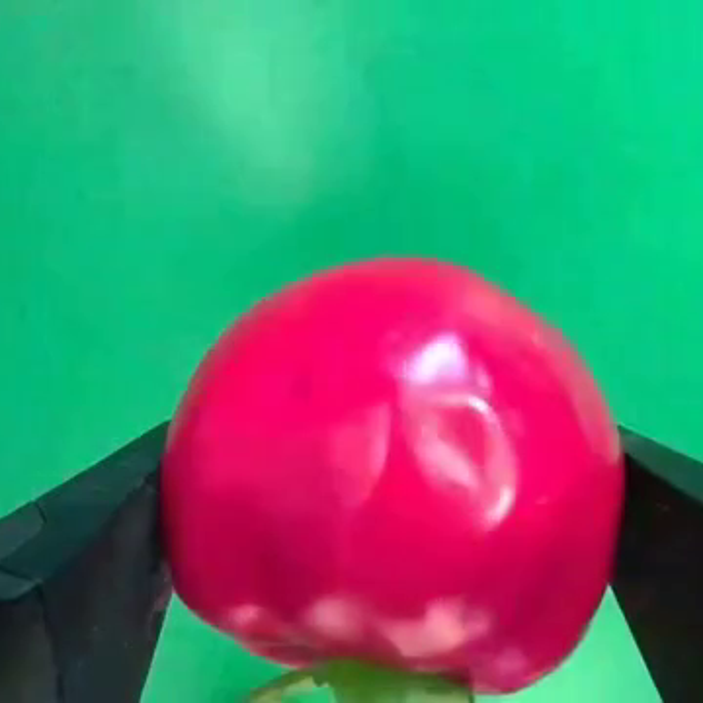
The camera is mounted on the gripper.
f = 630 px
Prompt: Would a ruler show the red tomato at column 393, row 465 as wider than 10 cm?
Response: nope

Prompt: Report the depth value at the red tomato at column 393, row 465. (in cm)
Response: about 8.2 cm

